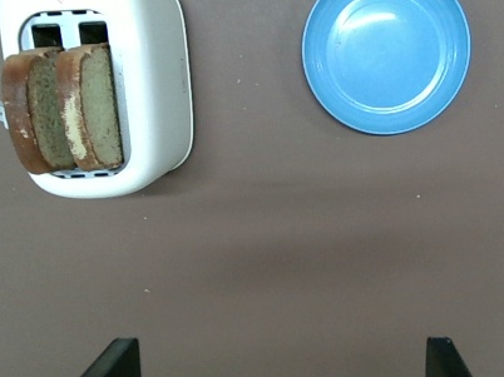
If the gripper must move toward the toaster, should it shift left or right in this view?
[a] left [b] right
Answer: a
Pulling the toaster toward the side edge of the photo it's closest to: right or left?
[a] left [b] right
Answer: a
